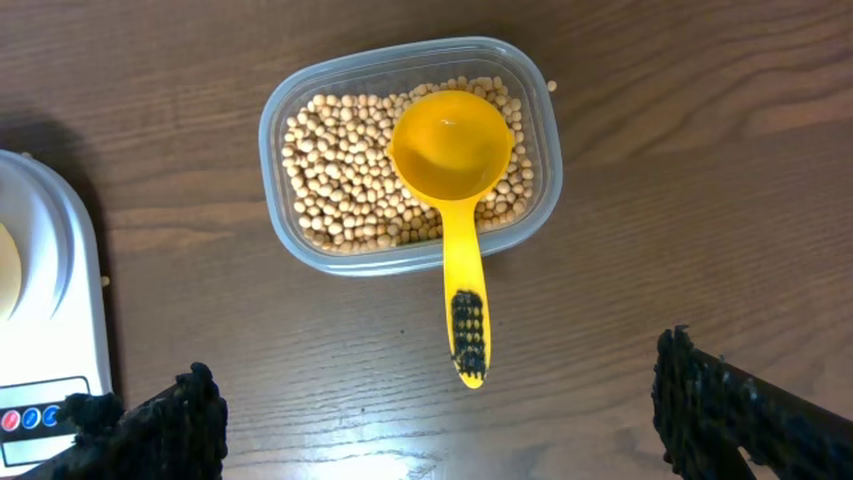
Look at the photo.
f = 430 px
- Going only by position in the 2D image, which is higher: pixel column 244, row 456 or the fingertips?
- In the 2D image, the fingertips appear higher than pixel column 244, row 456.
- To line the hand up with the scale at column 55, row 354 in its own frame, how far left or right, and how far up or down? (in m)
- You'd move 0.245 metres left and 0.117 metres down.
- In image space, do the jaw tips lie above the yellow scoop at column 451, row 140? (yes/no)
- No.
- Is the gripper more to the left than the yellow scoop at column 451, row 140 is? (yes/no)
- Yes.
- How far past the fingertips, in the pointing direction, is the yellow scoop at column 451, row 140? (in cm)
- The yellow scoop at column 451, row 140: 17.8 centimetres.
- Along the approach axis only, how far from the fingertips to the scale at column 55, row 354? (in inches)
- Roughly 6.0 inches ahead of the tips.
